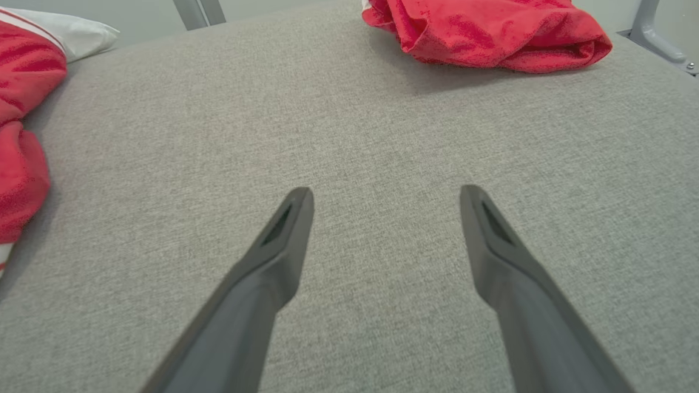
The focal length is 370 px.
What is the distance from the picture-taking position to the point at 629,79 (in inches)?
9.31

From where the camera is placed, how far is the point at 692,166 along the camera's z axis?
7.11 inches

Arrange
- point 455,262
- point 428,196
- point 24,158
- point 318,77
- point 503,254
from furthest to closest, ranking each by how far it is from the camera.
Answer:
point 318,77 → point 24,158 → point 428,196 → point 455,262 → point 503,254

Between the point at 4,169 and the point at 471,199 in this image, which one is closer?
the point at 471,199

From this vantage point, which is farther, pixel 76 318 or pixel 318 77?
pixel 318 77

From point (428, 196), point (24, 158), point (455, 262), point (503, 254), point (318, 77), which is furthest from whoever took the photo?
point (318, 77)

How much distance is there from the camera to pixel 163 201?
204 mm

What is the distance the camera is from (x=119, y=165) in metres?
0.228

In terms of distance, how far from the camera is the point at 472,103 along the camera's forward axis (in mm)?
230

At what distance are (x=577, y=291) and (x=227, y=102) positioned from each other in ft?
0.786

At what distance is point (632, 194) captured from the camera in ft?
0.573

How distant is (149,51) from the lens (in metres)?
0.357

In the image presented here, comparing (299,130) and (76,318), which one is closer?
(76,318)

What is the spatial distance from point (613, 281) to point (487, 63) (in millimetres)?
147

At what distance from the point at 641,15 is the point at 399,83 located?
0.966 meters

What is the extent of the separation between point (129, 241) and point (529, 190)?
0.673 feet

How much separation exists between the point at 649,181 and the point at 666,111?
0.232 ft

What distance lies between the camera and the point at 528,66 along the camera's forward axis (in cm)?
23.8

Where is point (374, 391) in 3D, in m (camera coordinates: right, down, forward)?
(0.009, 0.072, 0.139)

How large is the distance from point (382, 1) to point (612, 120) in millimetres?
173

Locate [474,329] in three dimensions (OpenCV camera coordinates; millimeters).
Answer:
(50, 53, 147)

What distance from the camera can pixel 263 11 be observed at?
67.5cm

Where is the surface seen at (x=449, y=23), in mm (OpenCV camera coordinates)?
(64, -111, 221)
